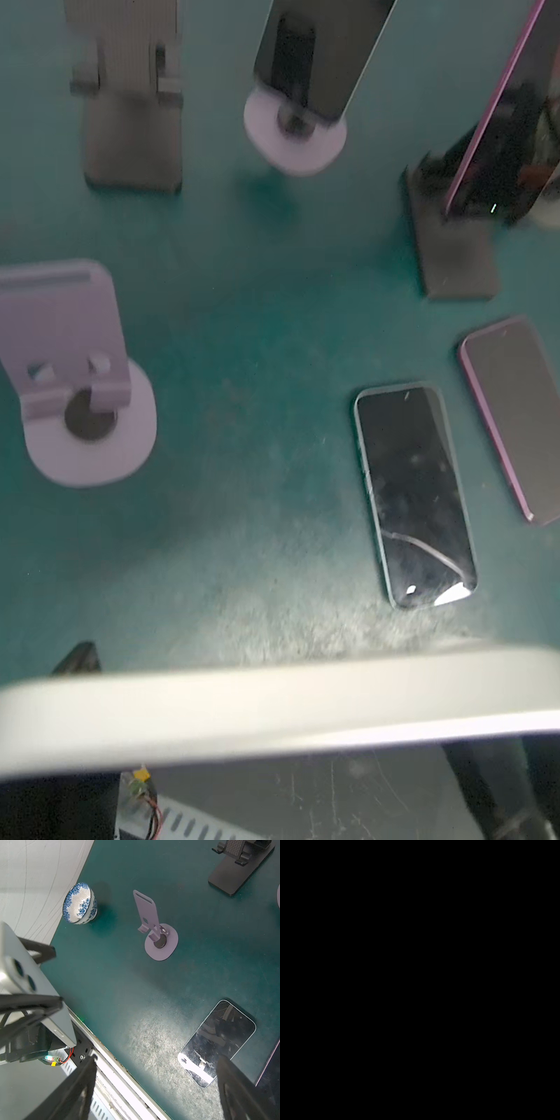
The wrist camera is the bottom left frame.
How far forward until the jaws are level with the silver flat-edged smartphone at column 7, row 949? Round it.
0.06 meters.
Sideways, where's the silver flat-edged smartphone at column 7, row 949 compared to the fingertips? Round it.
0.11 meters left.
by how far is the silver flat-edged smartphone at column 7, row 949 above or below the gripper axis in the wrist cam image
Round it.
0.05 meters up.
